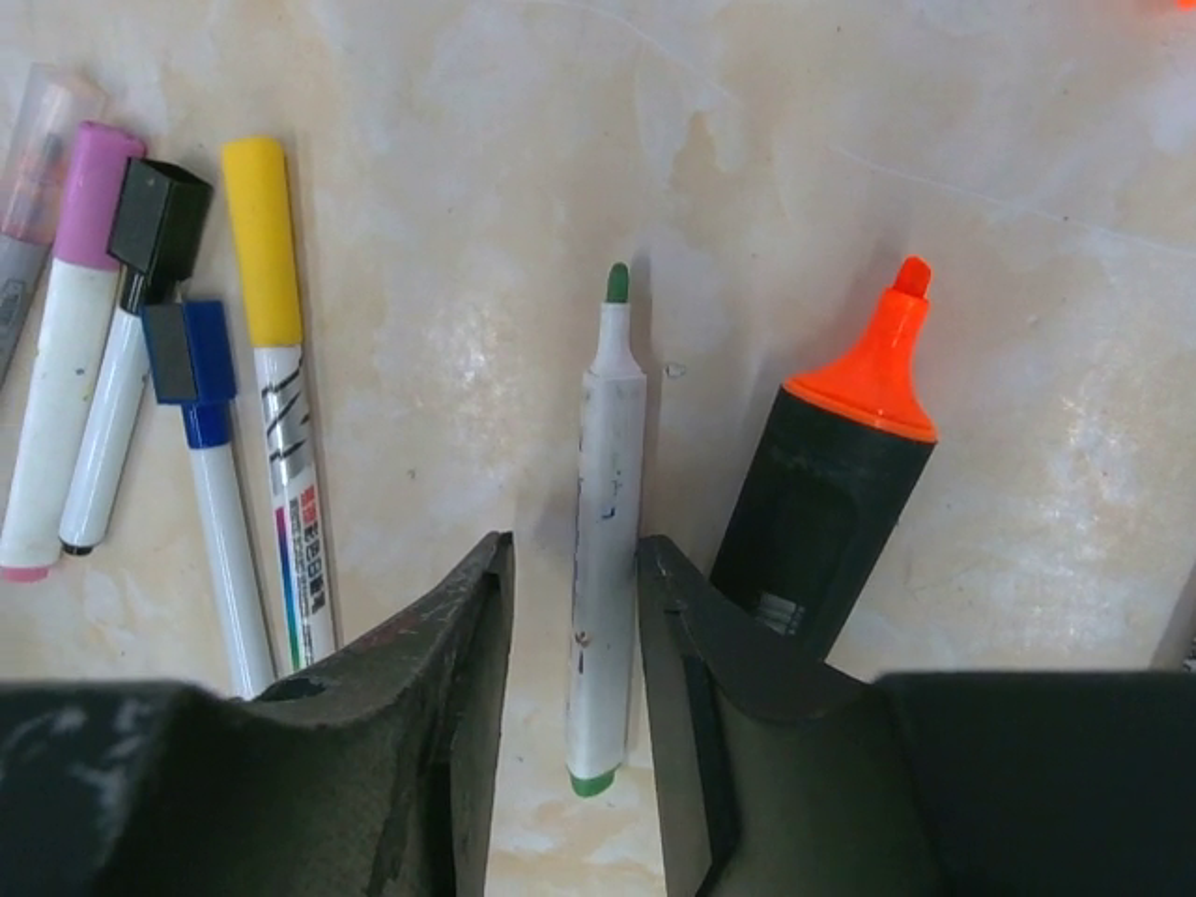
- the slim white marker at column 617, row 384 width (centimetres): 1.2
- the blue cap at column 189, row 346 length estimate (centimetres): 3.2
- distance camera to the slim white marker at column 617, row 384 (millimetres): 140
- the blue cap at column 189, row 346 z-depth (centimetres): 15.9
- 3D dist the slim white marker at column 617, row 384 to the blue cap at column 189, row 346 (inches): 3.7
